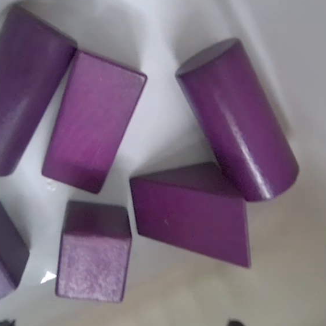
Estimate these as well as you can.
### Nearer to camera: the cube located at (94, 251), or the point at (75, 190)?
The cube located at (94, 251)

### The cylinder located at (11, 90) is how far from the camera, in cm?
~13.7 centimeters

### How far off is the point at (1, 83) from whoever took this picture, in cm?
~13.6 centimeters

### How far does the point at (194, 313) lie from the point of view of this shot, in cm?
~18.1 centimeters

### the depth at the wedge located at (190, 212), in cm?
~16.4 centimeters

### Seen from the camera, which is farther off, the point at (156, 295) or the point at (36, 31)?
The point at (156, 295)

### What's the distance from my viewpoint to the point at (184, 76), in cm?
~15.2 centimeters

